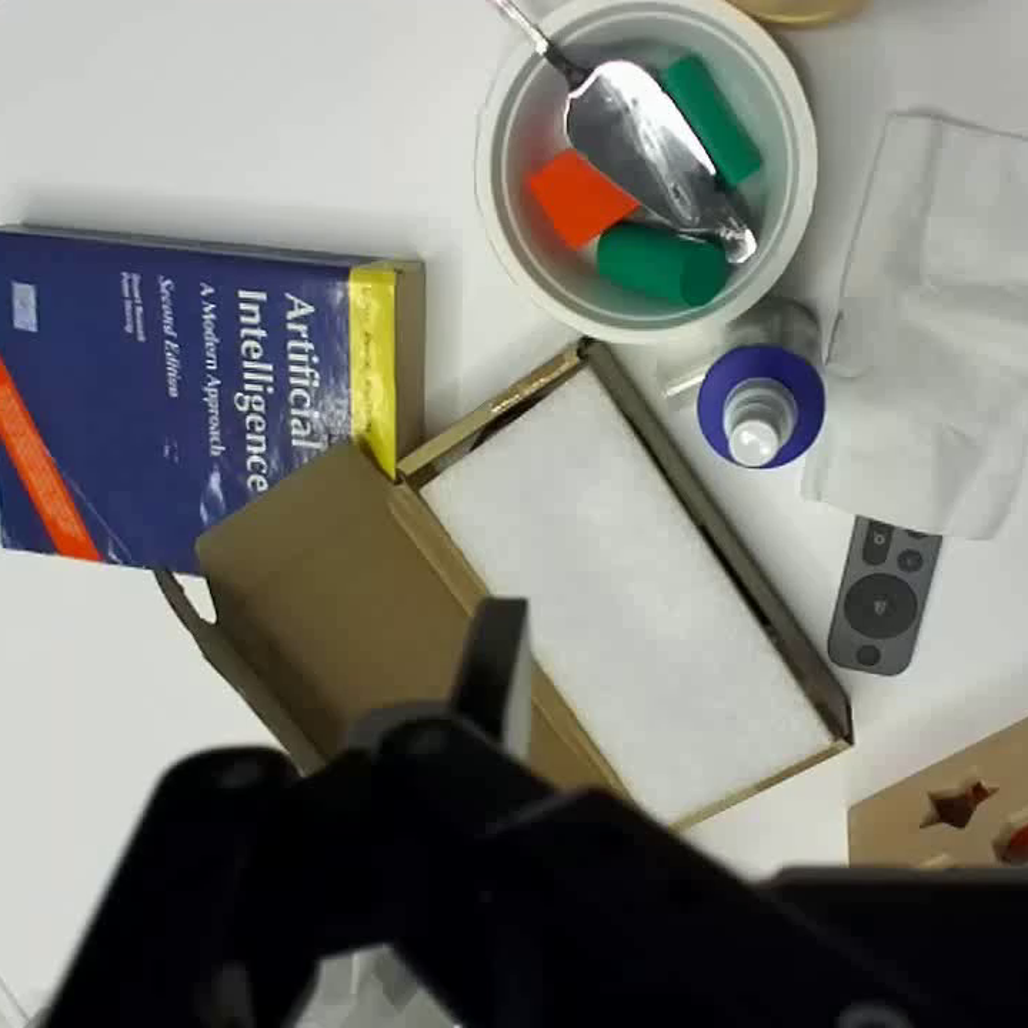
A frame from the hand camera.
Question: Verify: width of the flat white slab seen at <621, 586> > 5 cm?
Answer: Yes

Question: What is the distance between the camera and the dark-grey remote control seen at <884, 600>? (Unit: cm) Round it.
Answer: 57 cm

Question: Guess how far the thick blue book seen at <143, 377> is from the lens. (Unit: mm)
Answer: 567 mm

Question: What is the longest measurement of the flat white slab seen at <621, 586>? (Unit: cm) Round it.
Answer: 24 cm

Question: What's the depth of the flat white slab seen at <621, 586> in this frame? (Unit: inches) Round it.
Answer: 22 in

